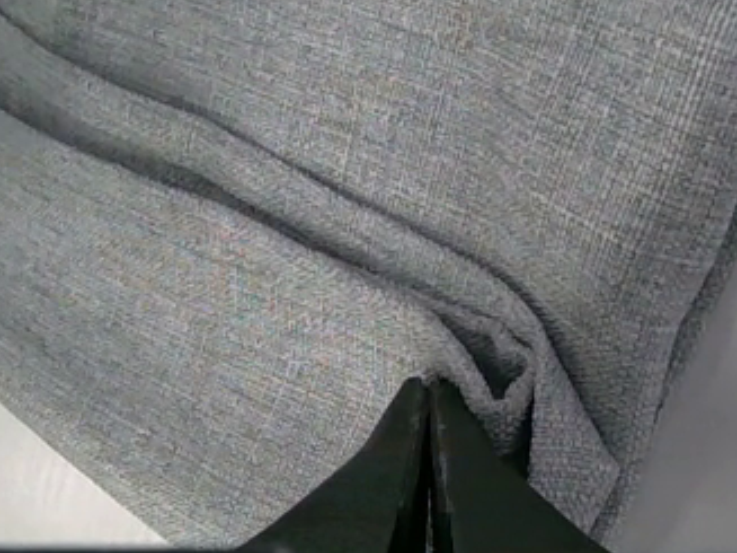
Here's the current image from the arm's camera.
the spot at (704, 429) or the spot at (217, 472) nearer camera: The spot at (704, 429)
the spot at (467, 495) depth from viewpoint: 9 cm
the spot at (291, 199) z-depth: 16 cm
the spot at (104, 452) z distance from camera: 21 cm
Euclidean distance the spot at (704, 429) to the spot at (143, 21): 13 cm
the spot at (467, 495) ↔ the spot at (226, 443) distance: 10 cm
sensor-to-spot at (143, 21) distance: 18 cm
